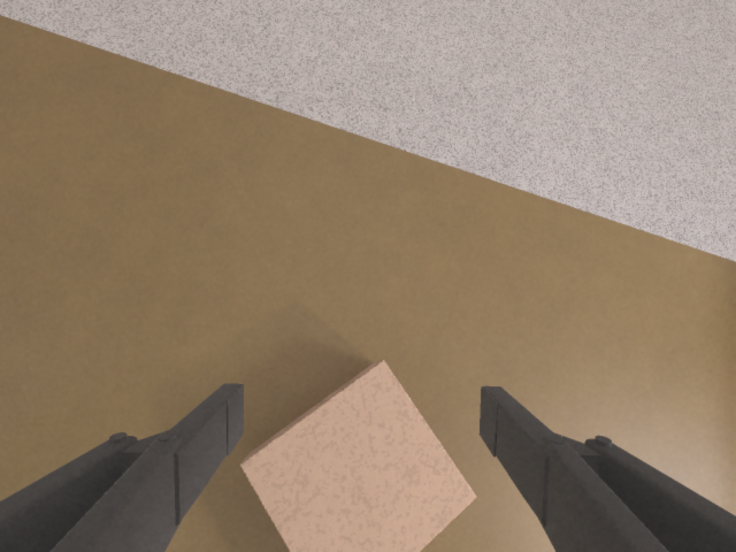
**farther from camera: point column 660, row 439 or the box at column 359, row 473?**
Point column 660, row 439.

**farther from camera: point column 511, row 152 than point column 660, row 28?**
No.

**What is the distance between the camera and point column 483, row 106? Roughly is fine.**
Approx. 157 cm.

**distance point column 316, row 527 and the box at column 359, row 473
Roughly is fine.**
Approx. 5 cm.

**checking depth order, point column 690, row 54 or point column 225, row 313 nearer the camera?**
Point column 225, row 313.

**Point column 316, row 527: less than 13 cm from camera?**
No.

